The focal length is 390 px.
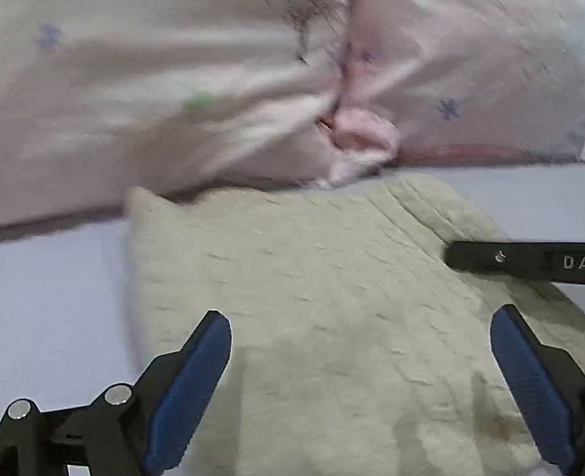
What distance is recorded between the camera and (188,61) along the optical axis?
0.760 ft

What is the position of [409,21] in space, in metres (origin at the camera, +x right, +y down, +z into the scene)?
(0.097, -0.191, 0.292)

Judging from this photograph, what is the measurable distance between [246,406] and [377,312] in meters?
0.08

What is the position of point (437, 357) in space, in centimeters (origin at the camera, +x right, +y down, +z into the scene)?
(6.4, 5.5, 16.2)

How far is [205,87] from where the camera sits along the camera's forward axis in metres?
0.24

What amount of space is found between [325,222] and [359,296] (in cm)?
6.4

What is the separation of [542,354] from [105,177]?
0.26 meters

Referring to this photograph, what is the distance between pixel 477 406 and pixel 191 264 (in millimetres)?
154

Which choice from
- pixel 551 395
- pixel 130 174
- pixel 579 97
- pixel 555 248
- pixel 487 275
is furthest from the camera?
pixel 579 97

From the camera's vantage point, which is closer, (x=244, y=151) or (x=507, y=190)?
(x=244, y=151)

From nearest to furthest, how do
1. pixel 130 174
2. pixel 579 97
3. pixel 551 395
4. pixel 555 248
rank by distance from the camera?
pixel 551 395 < pixel 555 248 < pixel 130 174 < pixel 579 97

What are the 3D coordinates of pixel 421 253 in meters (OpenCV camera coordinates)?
(0.077, 0.009, 0.222)

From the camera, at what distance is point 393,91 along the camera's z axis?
1.046ft

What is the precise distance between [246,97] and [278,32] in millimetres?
56

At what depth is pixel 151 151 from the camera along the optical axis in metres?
0.25

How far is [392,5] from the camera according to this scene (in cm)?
29.2

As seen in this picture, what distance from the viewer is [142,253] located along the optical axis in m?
0.20

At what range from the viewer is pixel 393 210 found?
255 mm

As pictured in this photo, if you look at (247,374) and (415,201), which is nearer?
(247,374)

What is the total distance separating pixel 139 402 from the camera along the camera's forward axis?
0.08 m

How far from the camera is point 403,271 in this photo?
0.688 ft

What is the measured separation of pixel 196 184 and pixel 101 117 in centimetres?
8.9
